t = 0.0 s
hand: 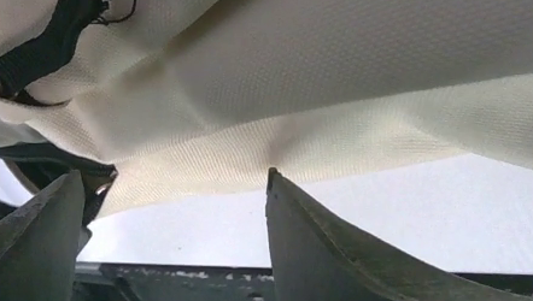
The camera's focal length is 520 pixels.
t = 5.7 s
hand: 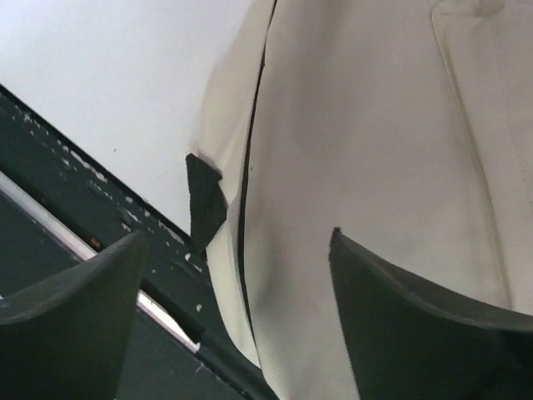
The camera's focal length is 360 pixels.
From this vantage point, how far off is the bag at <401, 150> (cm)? In this image, the depth of the bag at <401, 150> is roughly 27.4 centimetres.
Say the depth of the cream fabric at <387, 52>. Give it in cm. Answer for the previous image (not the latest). The distance between the lens and the cream fabric at <387, 52> is 12.6 centimetres.
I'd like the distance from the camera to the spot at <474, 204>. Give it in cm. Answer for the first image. The spot at <474, 204> sits 18.9 centimetres from the camera.
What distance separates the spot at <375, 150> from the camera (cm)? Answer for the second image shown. The spot at <375, 150> is at a depth of 27.8 centimetres.
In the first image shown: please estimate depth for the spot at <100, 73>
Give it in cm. The depth of the spot at <100, 73> is 15.1 centimetres.
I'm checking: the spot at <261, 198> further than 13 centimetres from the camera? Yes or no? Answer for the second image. Yes.
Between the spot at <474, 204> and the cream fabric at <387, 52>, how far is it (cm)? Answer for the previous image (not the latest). In the real scene, the cream fabric at <387, 52> and the spot at <474, 204> are separated by 8.6 centimetres, point to point.
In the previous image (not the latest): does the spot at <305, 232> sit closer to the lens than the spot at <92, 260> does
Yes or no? Yes.
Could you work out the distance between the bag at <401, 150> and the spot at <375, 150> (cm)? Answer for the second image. The 3D distance between the bag at <401, 150> and the spot at <375, 150> comes to 1.8 centimetres.
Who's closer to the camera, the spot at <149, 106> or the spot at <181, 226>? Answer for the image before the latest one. Of the two, the spot at <149, 106> and the spot at <181, 226>, the one nearest the camera is the spot at <149, 106>.
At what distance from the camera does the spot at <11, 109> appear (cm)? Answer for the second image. From where the picture was taken, the spot at <11, 109> is about 28.0 centimetres away.
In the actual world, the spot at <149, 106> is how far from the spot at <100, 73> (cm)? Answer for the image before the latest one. The estimated distance from the spot at <100, 73> to the spot at <149, 106> is 1.8 centimetres.
